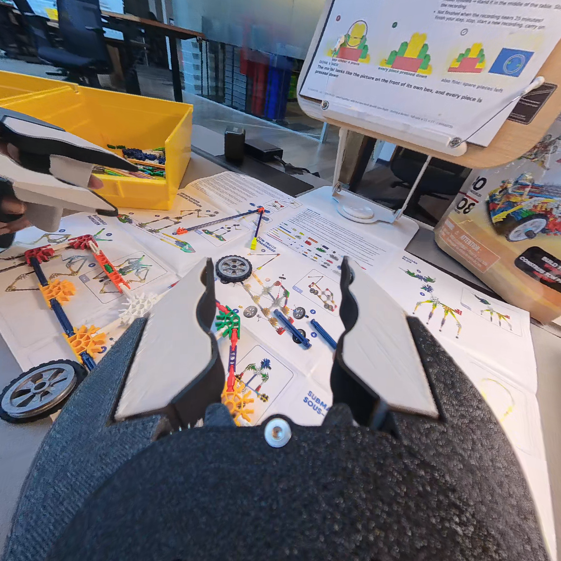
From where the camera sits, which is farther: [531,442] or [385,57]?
[385,57]

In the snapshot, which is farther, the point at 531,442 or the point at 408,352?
the point at 531,442

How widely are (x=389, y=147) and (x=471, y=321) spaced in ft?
12.728

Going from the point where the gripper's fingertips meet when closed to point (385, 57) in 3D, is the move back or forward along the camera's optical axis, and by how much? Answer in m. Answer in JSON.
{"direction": "forward", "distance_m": 0.172}

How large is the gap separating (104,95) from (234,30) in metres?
5.160

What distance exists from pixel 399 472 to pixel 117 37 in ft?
15.302

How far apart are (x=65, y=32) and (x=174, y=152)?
390.1 centimetres

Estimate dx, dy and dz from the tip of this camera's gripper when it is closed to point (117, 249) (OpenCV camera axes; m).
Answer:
(-0.201, -0.023, 0.139)

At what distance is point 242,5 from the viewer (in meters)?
3.665

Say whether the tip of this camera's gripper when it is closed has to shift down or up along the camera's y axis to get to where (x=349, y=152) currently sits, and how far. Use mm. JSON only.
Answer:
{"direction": "up", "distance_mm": 1283}

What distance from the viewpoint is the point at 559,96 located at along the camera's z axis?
0.844 ft

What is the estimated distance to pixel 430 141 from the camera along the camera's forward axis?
1.002ft

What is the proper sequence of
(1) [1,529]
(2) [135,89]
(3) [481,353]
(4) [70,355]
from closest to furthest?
(1) [1,529]
(4) [70,355]
(3) [481,353]
(2) [135,89]

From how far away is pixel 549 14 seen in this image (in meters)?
0.248

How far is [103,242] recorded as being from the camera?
298 millimetres

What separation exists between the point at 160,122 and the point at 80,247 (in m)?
0.377

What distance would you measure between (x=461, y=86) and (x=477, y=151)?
80 mm

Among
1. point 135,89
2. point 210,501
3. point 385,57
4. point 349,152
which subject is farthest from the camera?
point 135,89

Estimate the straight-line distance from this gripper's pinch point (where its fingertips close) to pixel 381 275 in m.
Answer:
0.237

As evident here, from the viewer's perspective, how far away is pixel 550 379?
252mm

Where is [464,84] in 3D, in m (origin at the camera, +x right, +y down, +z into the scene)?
(0.225, -0.240, 0.288)

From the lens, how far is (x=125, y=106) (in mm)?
481

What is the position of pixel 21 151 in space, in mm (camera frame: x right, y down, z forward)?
(-245, -122, 223)

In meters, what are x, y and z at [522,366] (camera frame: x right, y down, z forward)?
(0.264, 0.094, 0.257)

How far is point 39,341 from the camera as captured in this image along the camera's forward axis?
0.652 ft

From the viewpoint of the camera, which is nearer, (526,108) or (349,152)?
(526,108)

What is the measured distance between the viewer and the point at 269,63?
13.019 feet
